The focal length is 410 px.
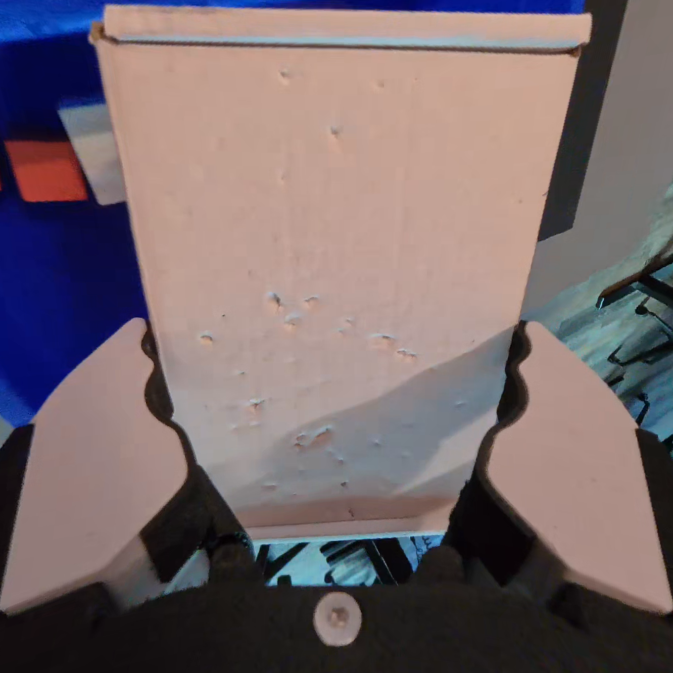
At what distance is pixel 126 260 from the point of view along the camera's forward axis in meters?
0.24

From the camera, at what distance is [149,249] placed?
0.331ft

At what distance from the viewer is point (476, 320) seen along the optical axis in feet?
0.39

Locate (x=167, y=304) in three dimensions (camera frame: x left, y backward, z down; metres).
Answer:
(0.044, -0.108, -0.008)

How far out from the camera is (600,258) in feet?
1.57

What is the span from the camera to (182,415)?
0.409 ft

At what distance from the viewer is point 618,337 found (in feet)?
7.93

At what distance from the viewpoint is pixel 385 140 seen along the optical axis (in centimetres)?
9.4

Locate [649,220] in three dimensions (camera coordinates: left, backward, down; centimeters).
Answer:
(-36.4, -47.1, -13.5)

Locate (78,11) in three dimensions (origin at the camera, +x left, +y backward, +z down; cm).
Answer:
(6.8, -10.8, -8.6)

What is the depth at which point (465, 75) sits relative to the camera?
90mm

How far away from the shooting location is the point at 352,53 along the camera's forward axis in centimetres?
8.6

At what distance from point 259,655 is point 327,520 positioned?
11.0 centimetres
